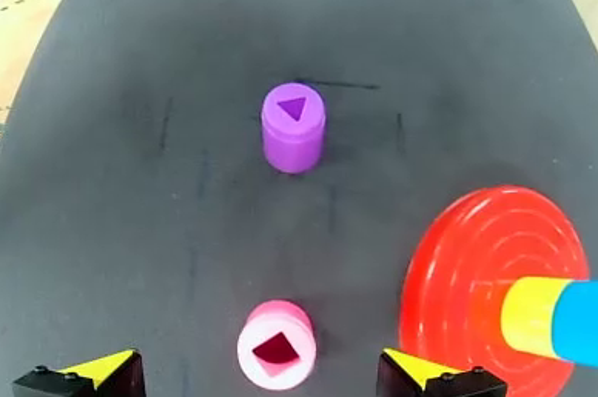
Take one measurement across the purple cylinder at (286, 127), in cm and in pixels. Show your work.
Real span ~ 3.1 cm
Opposite edges: (262, 127), (325, 127)
Span in the image = 325 - 262 = 63 px
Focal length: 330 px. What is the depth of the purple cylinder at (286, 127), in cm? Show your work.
Depth = focal length * real span / span in the image = 330 * 3.1 / 63 = 16.2 cm
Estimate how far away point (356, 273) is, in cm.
19.3
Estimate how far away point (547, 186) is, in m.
0.19
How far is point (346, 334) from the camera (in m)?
0.19
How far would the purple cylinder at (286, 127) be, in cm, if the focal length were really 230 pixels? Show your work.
Depth = focal length * real span / span in the image = 230 * 3.1 / 63 = 11.3 cm
